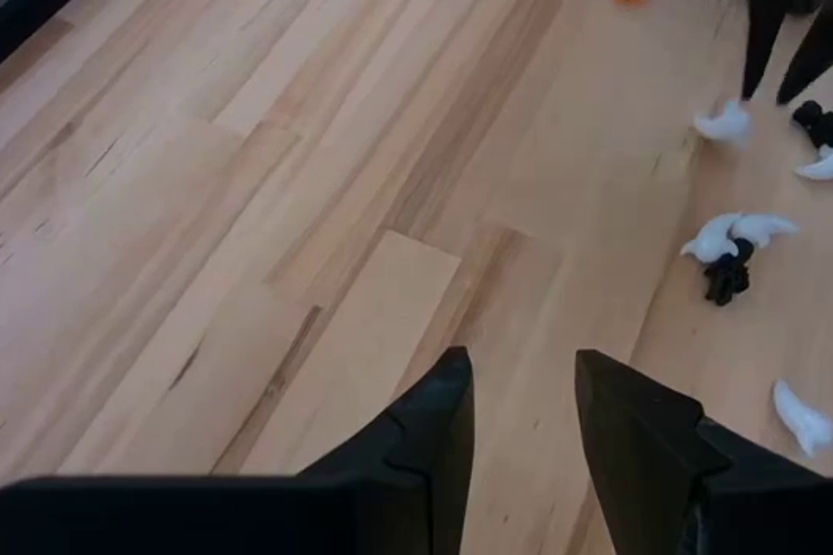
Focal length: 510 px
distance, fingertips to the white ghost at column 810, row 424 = 17.6 centimeters.
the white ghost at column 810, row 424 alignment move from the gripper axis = 13.0 centimeters right; 7.6 centimeters down.
